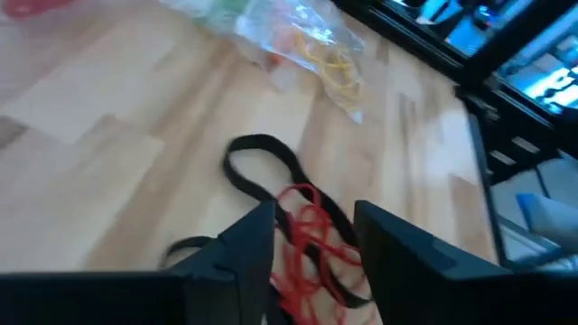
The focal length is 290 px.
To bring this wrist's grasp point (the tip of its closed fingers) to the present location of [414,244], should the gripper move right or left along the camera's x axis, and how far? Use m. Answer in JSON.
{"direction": "right", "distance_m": 0.020}

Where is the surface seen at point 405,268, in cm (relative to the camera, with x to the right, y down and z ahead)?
(2.7, 2.4, 6.8)

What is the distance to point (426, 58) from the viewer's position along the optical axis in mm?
460

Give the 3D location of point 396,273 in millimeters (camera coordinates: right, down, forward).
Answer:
(26, 27, 73)

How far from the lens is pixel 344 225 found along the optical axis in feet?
0.714

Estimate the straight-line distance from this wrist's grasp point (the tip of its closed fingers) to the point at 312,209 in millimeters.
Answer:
112

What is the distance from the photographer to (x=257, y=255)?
0.233 ft

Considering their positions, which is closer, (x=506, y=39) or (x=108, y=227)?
(x=108, y=227)

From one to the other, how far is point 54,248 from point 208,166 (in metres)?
0.096

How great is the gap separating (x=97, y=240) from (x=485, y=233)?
1.118 ft

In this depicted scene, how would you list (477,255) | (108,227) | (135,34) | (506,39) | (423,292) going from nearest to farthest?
(423,292), (108,227), (135,34), (477,255), (506,39)

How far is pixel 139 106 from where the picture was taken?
20.9cm

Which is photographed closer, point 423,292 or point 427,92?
point 423,292

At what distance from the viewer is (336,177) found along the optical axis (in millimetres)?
254

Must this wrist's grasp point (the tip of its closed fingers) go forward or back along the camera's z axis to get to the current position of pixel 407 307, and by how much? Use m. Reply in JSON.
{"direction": "back", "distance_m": 0.041}

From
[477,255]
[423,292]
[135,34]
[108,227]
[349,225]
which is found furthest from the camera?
[477,255]

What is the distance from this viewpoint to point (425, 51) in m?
0.455

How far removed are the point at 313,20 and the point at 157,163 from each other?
254 mm

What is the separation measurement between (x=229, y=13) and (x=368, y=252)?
26.7 centimetres

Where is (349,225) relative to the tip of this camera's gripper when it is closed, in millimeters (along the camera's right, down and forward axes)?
(34, 25, 107)

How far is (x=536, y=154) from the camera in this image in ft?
1.719

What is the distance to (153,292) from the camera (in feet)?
0.110

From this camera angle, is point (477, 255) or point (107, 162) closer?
point (107, 162)

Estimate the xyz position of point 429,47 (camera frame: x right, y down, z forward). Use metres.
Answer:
(0.218, -0.185, 0.457)

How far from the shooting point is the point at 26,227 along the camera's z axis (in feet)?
0.480

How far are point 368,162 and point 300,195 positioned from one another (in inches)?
3.57

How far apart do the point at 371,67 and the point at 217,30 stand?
8.20 inches
